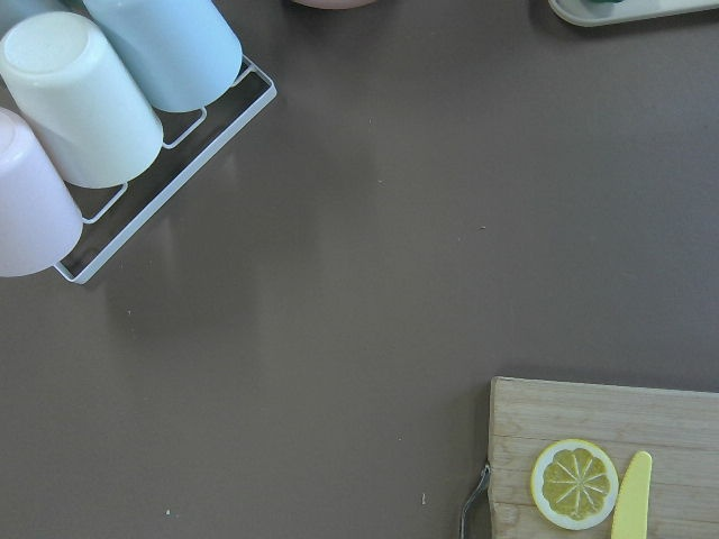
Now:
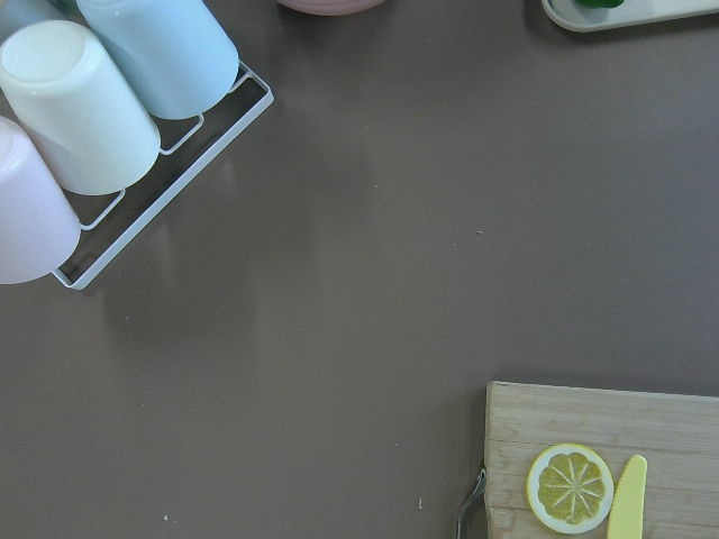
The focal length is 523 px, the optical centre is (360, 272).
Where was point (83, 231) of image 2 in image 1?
[85, 225]
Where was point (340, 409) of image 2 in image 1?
[343, 404]
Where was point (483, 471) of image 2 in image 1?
[487, 466]
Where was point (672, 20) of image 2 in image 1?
[678, 14]
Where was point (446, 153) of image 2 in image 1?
[450, 147]
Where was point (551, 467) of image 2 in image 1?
[555, 463]
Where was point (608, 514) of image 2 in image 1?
[613, 510]
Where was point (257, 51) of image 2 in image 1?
[260, 43]
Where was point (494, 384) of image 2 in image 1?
[498, 379]
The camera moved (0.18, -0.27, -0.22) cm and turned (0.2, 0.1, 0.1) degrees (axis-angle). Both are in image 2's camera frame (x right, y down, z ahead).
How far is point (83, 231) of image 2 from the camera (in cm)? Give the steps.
Same point in image 1: (85, 225)
Lens distortion: small
With the camera's turn undone = (85, 225) rotated by (-0.2, -0.1, -0.1) degrees = (84, 227)
Disparity in y = 227 - 231 = -4 px, too small to triangulate
Estimated depth: about 42.5 cm
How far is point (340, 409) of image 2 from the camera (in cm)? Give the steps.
Same point in image 1: (343, 404)
Lens distortion: small
With the camera's turn undone = (343, 404) rotated by (-0.2, -0.1, -0.1) degrees = (342, 406)
Disparity in y = 406 - 409 = -3 px, too small to triangulate
Estimated depth: about 39.2 cm
